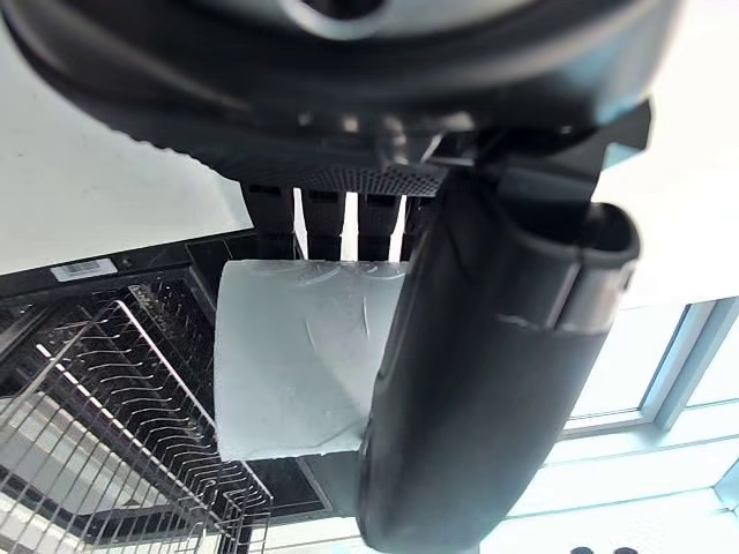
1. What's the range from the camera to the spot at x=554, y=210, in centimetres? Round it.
about 5 cm
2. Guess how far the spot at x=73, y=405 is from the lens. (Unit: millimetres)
about 419 mm
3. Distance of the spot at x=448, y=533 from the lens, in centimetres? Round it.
about 7 cm
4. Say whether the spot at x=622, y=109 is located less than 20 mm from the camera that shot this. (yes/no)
no
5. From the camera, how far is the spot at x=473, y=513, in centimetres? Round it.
about 7 cm
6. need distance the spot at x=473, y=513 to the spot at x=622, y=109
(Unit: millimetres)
about 71 mm
